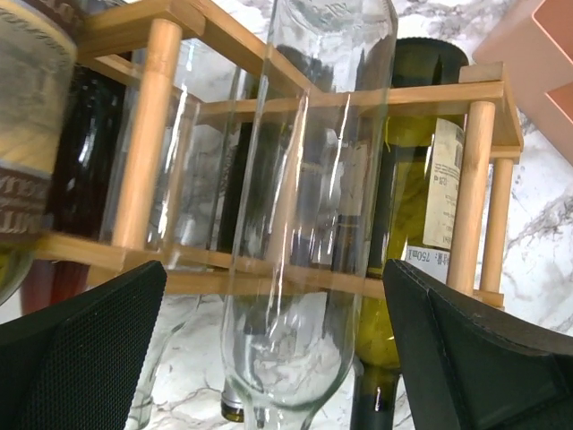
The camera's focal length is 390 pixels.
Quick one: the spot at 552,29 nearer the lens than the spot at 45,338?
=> no
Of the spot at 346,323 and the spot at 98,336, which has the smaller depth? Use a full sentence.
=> Looking at the spot at 346,323 and the spot at 98,336, what sits nearer the lens is the spot at 98,336.
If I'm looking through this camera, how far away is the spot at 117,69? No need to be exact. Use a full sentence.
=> The image puts the spot at 117,69 at a depth of 25 cm.
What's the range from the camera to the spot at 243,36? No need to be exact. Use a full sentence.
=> The estimated depth of the spot at 243,36 from the camera is 19 cm.
